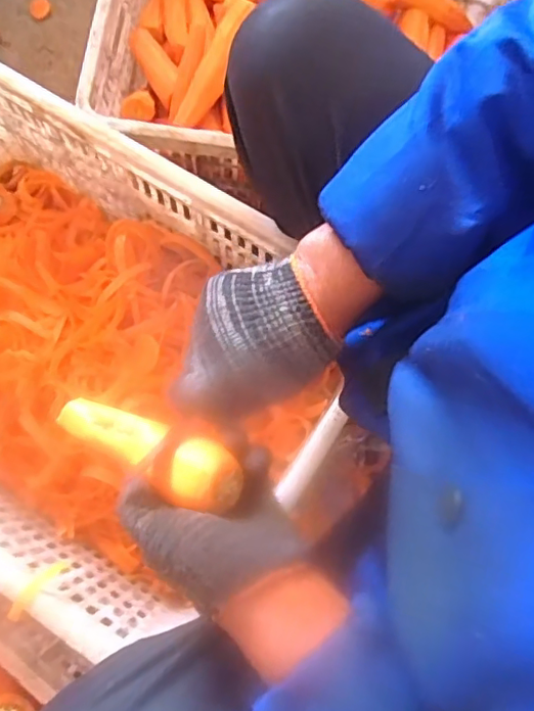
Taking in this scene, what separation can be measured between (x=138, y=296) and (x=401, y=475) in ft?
1.525

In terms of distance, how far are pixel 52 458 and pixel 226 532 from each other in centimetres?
42.8

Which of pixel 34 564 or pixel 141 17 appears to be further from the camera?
pixel 141 17

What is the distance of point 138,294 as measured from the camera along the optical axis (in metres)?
0.711

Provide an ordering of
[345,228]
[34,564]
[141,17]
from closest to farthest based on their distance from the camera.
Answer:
[345,228] → [34,564] → [141,17]

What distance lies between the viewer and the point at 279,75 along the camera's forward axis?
43.8 centimetres

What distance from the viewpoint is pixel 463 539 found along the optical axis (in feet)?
0.896

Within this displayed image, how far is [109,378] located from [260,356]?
390 mm

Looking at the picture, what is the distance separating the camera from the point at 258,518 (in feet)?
1.179

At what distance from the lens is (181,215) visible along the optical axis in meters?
0.661

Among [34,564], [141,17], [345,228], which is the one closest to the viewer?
[345,228]

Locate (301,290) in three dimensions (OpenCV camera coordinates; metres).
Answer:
(0.021, -0.043, 0.387)

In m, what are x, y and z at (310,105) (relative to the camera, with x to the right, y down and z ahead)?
(0.031, -0.192, 0.449)

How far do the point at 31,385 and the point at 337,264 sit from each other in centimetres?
48.3

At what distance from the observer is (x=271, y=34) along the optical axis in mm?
436

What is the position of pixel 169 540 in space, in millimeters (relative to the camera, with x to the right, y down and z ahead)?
(-58, 108, 339)

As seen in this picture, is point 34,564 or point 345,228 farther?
point 34,564

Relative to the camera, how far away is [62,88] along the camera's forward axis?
3.305 ft

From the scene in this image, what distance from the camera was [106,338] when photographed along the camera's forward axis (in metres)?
0.706

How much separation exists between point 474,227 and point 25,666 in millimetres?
532

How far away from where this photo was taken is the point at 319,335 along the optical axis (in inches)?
15.09

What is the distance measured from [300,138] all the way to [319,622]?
1.144 feet
